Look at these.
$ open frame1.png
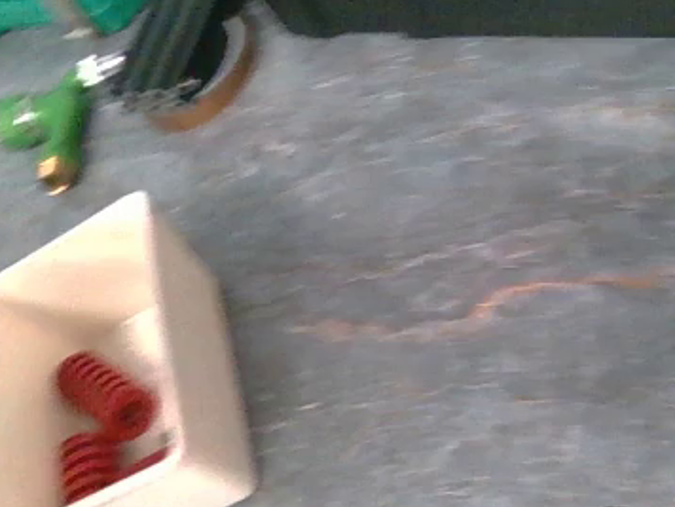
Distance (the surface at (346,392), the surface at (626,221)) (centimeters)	14.2
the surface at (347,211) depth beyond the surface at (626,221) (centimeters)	7.0
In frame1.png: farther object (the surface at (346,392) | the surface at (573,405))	surface at (346,392)
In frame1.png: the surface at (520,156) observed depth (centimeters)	35.5
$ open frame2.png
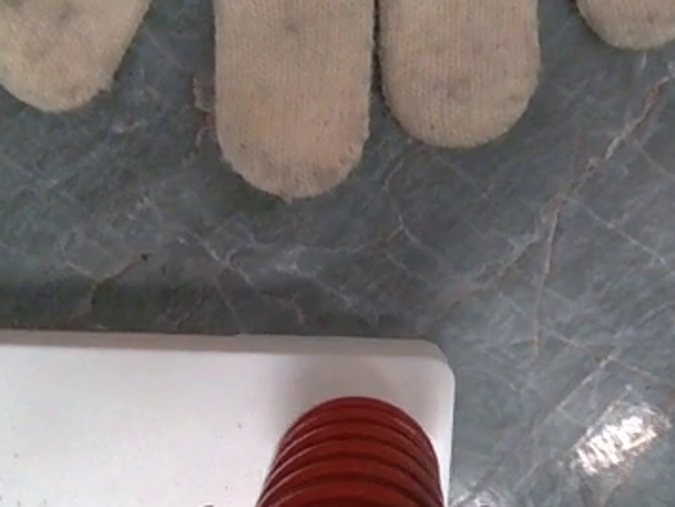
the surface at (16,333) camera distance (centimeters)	14.6
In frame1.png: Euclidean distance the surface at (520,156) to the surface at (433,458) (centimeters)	14.8
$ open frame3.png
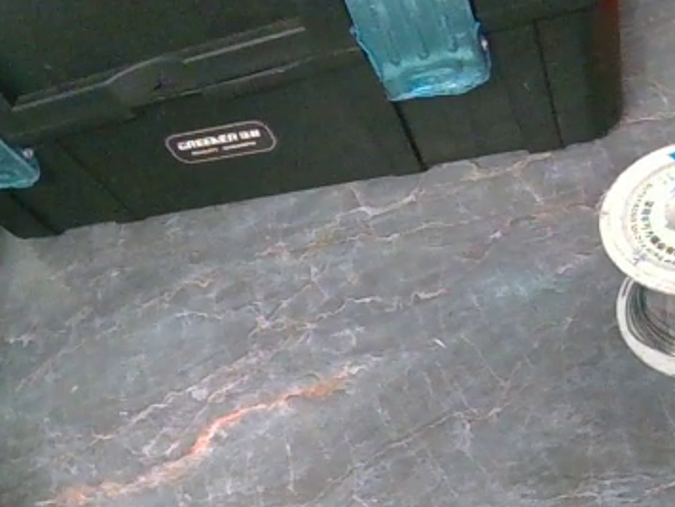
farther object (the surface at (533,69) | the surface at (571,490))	surface at (533,69)
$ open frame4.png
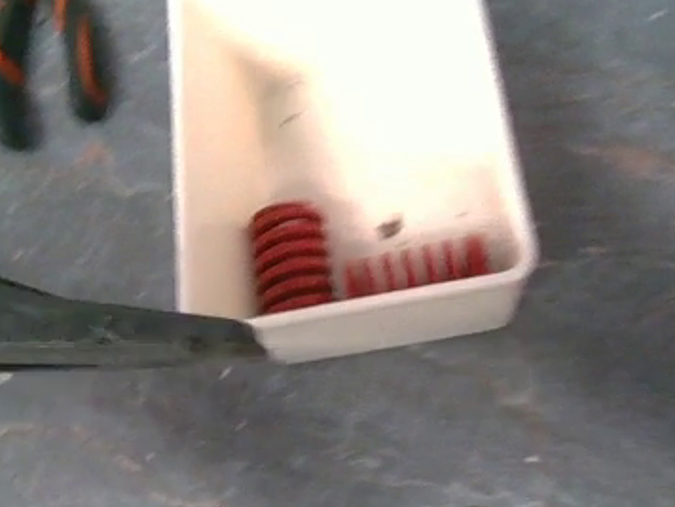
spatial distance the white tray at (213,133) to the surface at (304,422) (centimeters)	11.5
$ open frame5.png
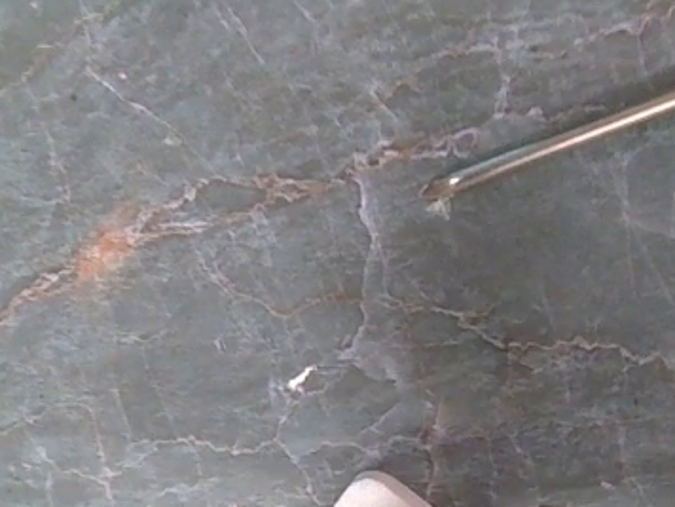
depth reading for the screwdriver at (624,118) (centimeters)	15.3
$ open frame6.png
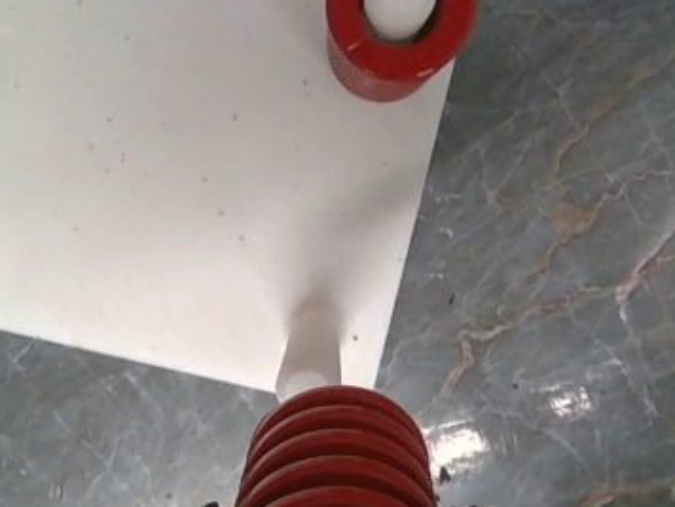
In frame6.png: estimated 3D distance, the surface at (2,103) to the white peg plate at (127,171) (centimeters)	3.9
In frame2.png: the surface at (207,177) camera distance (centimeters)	15.2
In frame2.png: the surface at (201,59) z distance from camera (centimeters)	15.0
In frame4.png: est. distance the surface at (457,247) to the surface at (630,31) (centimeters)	11.5
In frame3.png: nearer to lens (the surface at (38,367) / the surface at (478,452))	surface at (478,452)
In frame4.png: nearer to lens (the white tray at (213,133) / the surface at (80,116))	white tray at (213,133)
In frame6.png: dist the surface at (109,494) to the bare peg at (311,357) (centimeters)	8.9
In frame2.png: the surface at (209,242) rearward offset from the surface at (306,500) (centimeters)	6.0
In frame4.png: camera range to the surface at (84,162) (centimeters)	35.3
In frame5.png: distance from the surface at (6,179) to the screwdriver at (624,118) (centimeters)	14.0
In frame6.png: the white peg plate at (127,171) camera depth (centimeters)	20.6
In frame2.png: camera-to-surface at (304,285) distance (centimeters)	15.4
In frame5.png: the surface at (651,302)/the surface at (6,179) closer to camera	surface at (651,302)
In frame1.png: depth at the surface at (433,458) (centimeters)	30.0
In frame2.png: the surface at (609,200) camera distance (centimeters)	15.2
